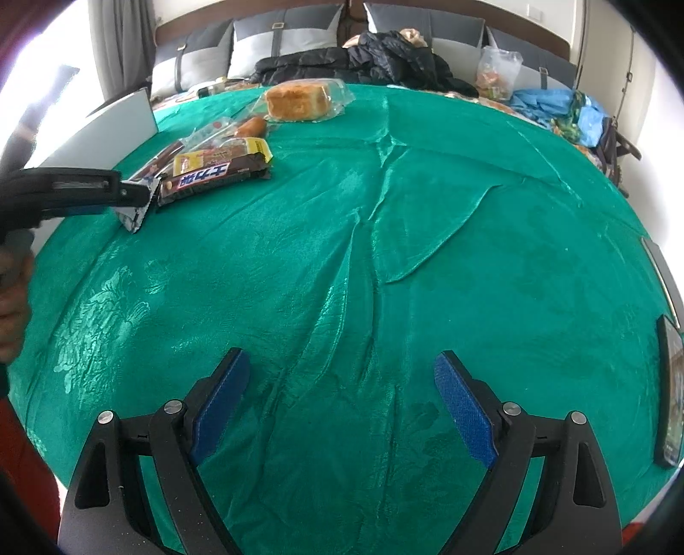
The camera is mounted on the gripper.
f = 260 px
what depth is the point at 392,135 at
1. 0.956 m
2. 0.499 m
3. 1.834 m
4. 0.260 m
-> 4.
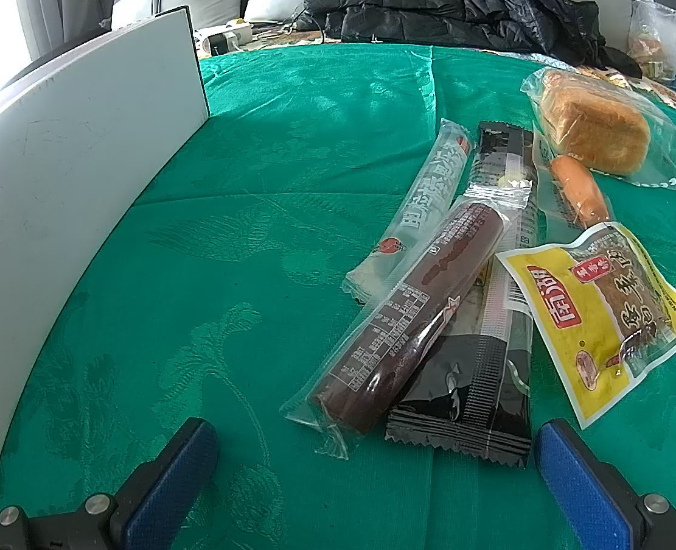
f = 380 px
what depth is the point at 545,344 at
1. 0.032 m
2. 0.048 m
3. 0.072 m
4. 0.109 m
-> 4.
